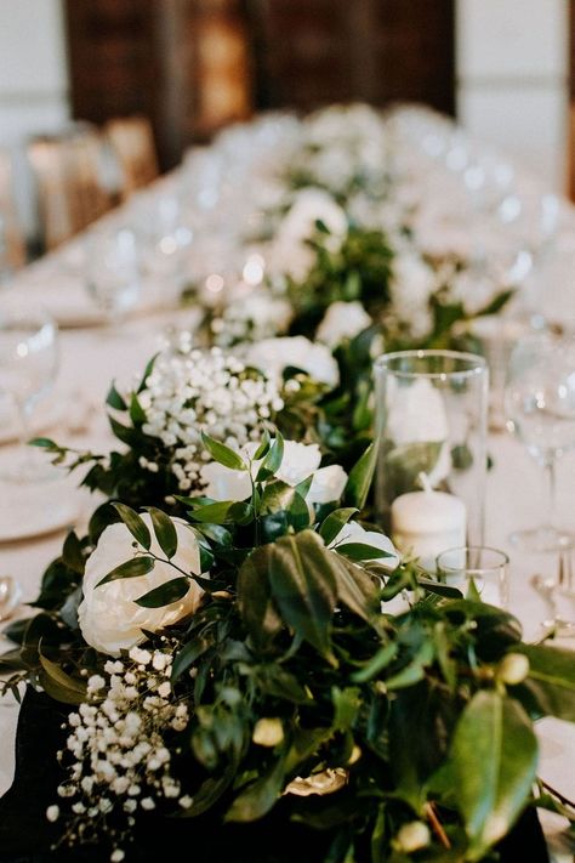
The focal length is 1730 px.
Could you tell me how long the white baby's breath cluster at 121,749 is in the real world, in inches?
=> 5.6 inches
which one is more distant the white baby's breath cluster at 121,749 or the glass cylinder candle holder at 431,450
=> The glass cylinder candle holder
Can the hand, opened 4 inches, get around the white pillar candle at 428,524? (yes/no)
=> Yes
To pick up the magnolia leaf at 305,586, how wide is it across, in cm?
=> 4.4 centimeters
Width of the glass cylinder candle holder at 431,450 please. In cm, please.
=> 10.0 centimeters
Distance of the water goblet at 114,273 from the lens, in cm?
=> 287.7 centimeters
